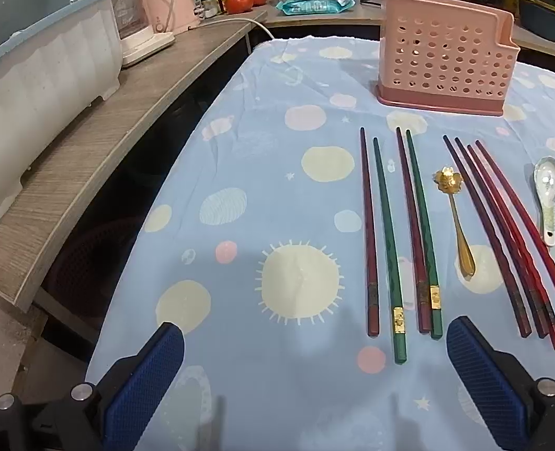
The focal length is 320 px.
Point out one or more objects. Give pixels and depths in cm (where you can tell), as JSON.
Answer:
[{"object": "pink perforated utensil holder", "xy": [445, 58], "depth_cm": 31.0}, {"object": "blue cloth", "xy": [260, 181], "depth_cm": 31.2}, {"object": "white ceramic spoon", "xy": [548, 194], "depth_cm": 24.5}, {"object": "white tub", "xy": [3, 113]}, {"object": "gold flower spoon", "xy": [457, 223], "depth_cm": 24.7}, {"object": "wooden counter", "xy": [66, 181], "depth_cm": 30.1}]

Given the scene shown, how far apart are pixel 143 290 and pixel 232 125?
0.229m

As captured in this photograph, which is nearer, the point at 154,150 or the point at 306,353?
the point at 306,353

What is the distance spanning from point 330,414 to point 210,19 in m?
0.886

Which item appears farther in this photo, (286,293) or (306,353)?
(286,293)

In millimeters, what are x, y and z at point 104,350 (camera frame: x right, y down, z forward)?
(-147, 102, 225)

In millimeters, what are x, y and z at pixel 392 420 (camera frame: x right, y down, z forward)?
(67, 121, 163)

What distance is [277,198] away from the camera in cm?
29.4

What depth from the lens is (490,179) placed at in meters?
0.269

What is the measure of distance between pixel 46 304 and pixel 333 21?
789 millimetres

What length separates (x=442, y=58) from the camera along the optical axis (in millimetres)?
311

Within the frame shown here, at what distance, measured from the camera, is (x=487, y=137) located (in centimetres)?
31.2

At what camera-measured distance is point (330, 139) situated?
339 mm

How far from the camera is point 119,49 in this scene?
420 mm

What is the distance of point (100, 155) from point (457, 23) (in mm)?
434

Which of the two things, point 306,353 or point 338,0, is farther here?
point 338,0

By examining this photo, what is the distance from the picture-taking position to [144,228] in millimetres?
303

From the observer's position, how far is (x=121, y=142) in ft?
1.080
